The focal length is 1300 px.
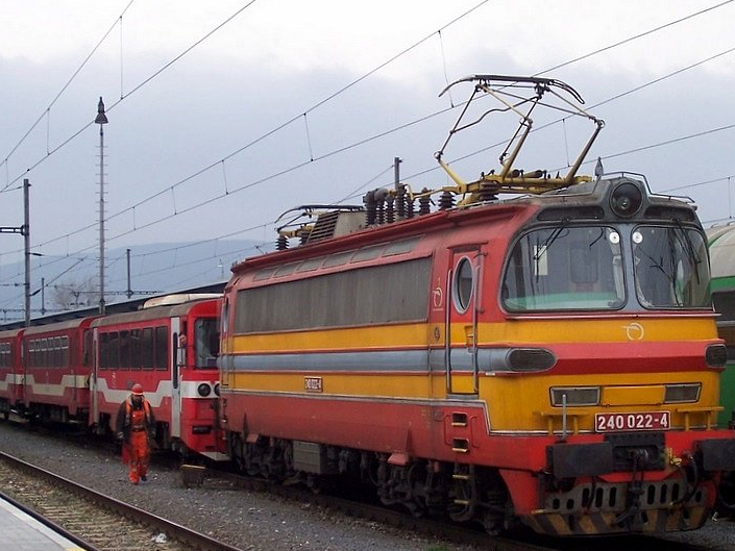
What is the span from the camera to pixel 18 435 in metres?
35.0

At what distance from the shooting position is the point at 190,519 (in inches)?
634

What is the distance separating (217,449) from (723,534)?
1027 centimetres

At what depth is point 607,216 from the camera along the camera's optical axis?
12016 millimetres

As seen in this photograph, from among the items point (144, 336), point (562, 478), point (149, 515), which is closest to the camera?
point (562, 478)

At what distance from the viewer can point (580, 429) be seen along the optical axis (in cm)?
1146

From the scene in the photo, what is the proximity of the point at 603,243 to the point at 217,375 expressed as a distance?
11378 mm

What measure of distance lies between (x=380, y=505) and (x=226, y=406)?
3799mm

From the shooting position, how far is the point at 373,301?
568 inches

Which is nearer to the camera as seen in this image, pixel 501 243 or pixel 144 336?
pixel 501 243

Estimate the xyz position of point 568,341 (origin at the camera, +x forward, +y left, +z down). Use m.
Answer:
(11.54, -1.79, 0.58)

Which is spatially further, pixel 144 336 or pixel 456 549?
pixel 144 336

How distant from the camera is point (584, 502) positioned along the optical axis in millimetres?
11482

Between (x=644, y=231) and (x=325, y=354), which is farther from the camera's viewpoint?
(x=325, y=354)

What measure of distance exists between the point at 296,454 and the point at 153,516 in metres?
2.35

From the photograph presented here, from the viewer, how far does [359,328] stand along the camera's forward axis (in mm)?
14774

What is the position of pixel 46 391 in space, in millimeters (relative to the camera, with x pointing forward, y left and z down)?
(34843, 8603, 3101)

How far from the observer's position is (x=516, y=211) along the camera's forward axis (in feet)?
39.2

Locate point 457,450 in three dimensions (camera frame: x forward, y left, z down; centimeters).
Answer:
(1234, -85, 167)

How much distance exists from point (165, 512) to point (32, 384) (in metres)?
21.7

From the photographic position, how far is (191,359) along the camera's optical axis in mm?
22099

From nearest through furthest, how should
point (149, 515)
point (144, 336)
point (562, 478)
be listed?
1. point (562, 478)
2. point (149, 515)
3. point (144, 336)

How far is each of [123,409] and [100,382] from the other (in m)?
8.12
